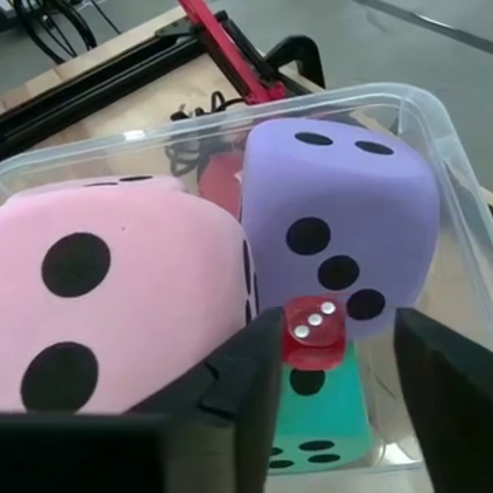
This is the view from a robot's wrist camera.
Centering the claw on the purple die at pixel column 341, row 200 means moving it 5 millimeters to the right and 15 millimeters up.
The horizontal offset in the image from the tool tip to the pink-red die at pixel column 85, row 295 is 60 millimeters to the left.
The forward offset of the purple die at pixel column 341, row 200 from the gripper's fingertips along the tool axis is 63 millimeters.
